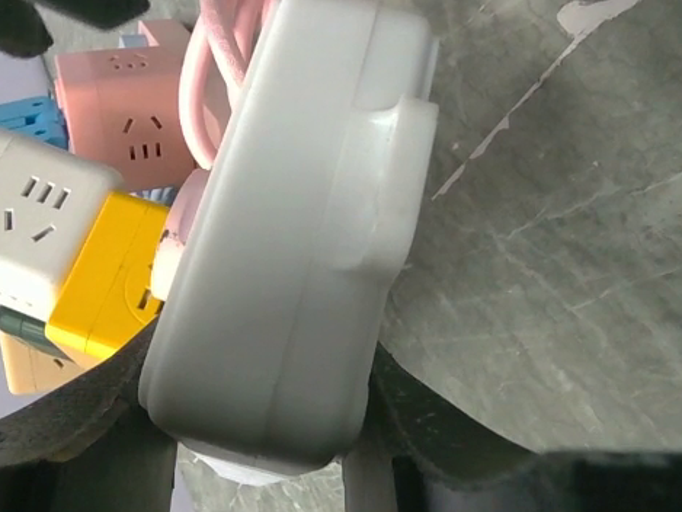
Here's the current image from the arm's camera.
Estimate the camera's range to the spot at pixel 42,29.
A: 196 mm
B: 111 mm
A
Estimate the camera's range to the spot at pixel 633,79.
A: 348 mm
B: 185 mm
B
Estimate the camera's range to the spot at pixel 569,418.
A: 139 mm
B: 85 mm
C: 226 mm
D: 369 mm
C
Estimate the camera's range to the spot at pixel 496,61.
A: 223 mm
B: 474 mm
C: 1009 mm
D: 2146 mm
A
